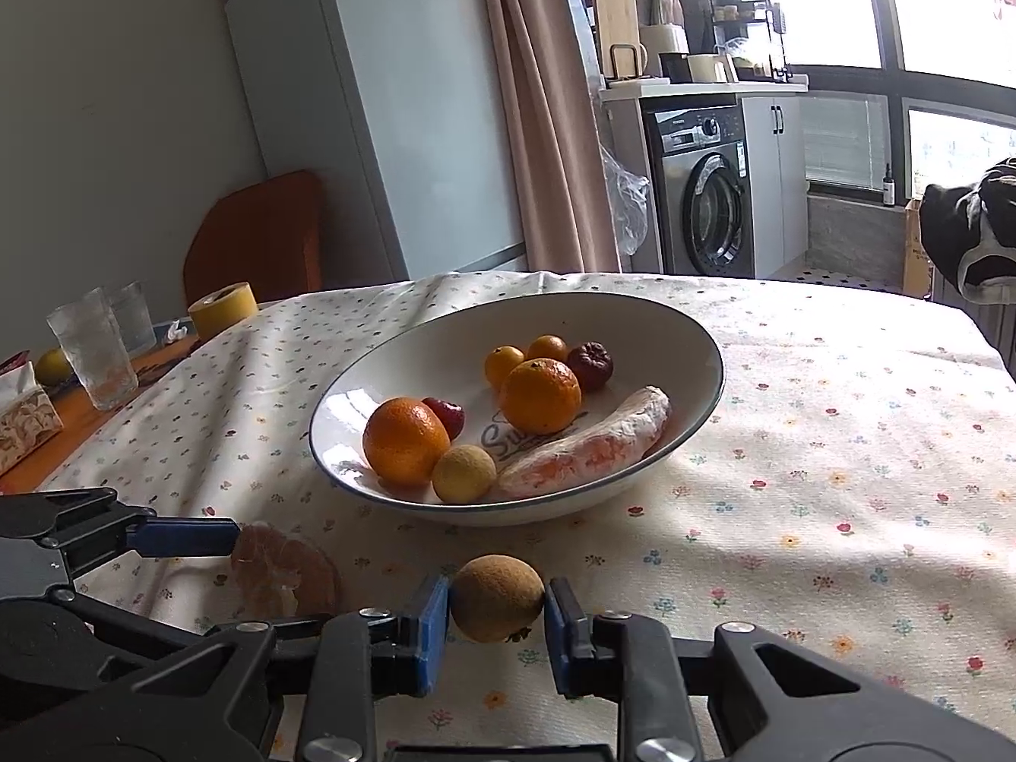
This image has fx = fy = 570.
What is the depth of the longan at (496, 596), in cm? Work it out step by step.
Actual size ≈ 2.1 cm
Endpoints: (496, 554), (496, 643)
Apparent size = 643 - 554 = 89 px
Distance from the camera = focal length * actual size / apparent size = 570 * 2.1 / 89 = 13.4 cm
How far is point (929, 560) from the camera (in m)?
0.167
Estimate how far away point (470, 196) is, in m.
1.113
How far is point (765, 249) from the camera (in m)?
2.003
